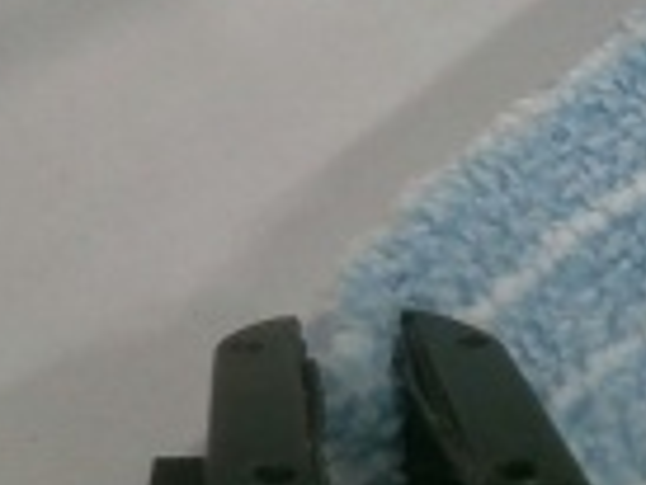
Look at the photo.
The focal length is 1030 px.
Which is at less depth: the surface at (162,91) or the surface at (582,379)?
The surface at (582,379)
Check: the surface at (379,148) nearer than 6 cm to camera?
No
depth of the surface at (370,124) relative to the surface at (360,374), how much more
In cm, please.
About 5.0 cm
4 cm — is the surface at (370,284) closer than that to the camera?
No
